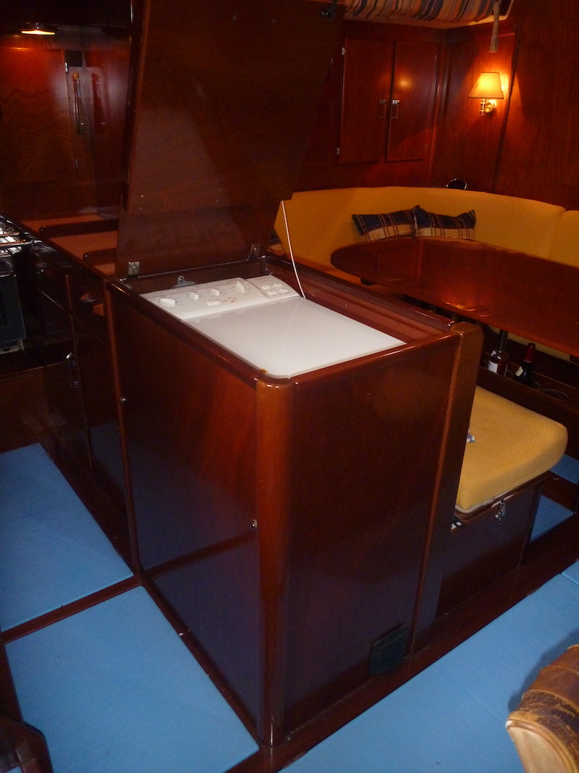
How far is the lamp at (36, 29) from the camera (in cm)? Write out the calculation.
Endpoints: (20, 30), (56, 31)
Real size: about 12.2 cm
Apparent size = sqrt((56 - 20)^2 + (31 - 30)^2) = 36 px
Focal length: about 620 px
Distance = focal length * real size / apparent size = 620 * 12.2 / 36 = 210.1 cm
